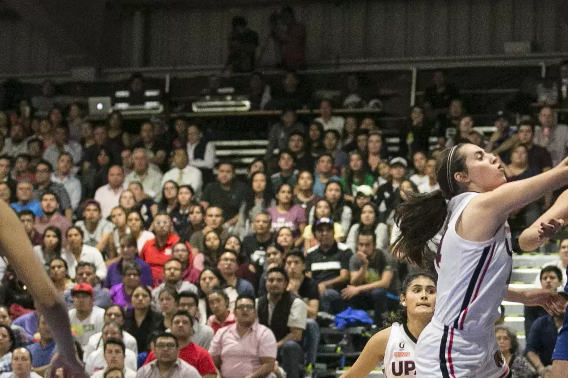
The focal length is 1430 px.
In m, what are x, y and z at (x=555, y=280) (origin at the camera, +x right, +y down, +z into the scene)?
(2.32, 0.78, 12.05)

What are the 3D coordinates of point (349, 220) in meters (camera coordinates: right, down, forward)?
(0.71, 0.34, 15.51)

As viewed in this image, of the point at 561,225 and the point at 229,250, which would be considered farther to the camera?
the point at 229,250

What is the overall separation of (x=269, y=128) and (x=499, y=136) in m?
4.48

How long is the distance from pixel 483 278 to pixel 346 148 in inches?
490

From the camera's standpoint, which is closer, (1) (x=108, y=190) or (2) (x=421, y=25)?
(1) (x=108, y=190)

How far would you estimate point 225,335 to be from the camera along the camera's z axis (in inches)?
517

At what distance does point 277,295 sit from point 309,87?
777cm

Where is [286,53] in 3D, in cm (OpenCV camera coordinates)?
(5, -206, 2197)

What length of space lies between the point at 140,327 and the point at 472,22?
414 inches

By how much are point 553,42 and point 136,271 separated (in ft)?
31.2

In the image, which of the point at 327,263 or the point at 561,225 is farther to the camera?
the point at 327,263

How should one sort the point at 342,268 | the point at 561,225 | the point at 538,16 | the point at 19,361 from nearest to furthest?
the point at 561,225
the point at 19,361
the point at 342,268
the point at 538,16

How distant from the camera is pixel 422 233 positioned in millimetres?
6112

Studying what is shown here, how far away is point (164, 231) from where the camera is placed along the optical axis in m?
15.5

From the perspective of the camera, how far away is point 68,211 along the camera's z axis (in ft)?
55.8

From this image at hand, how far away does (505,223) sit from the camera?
5.68 meters

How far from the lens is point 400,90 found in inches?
863

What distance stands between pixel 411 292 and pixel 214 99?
1390cm

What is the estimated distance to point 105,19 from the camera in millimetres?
23923

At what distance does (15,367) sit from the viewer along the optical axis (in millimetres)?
12443

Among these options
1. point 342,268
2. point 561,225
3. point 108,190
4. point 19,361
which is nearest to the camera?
point 561,225

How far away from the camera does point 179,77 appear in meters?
23.4
